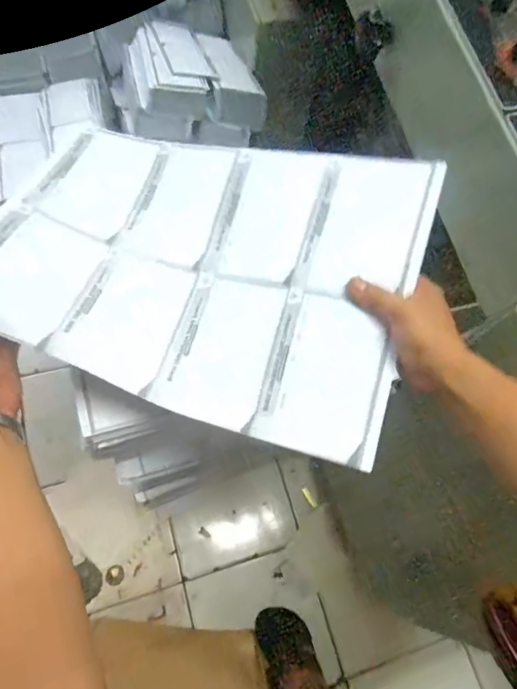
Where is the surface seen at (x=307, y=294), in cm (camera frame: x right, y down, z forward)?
(4.9, -5.0, 45.6)

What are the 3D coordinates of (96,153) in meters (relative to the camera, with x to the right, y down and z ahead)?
(-0.192, -0.227, 0.545)

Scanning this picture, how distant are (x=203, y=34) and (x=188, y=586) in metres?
1.28

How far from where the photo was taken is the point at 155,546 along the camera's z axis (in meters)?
1.08

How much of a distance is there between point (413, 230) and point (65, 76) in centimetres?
94.6

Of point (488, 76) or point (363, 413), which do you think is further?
point (488, 76)

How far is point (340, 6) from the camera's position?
2.237 feet

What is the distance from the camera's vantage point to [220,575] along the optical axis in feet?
3.54

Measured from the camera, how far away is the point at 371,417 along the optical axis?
43.0cm

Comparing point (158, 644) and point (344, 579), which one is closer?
point (158, 644)

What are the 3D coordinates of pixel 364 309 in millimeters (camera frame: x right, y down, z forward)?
(102, -33, 443)

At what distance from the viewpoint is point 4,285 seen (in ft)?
1.45

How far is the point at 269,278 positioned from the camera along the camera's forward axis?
49.5 centimetres

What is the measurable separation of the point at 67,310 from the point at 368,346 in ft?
0.98

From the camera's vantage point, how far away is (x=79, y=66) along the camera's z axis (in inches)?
40.15

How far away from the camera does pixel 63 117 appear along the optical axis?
94.3 cm

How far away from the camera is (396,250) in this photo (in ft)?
1.46

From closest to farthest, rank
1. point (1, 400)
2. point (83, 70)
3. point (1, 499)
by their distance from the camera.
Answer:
point (1, 499) < point (1, 400) < point (83, 70)

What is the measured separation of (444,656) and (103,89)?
1.46 metres

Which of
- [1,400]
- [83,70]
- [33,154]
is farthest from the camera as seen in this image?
[83,70]

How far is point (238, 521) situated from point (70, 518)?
0.39m

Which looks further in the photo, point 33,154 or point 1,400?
point 33,154

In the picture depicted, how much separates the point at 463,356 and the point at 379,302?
0.09m
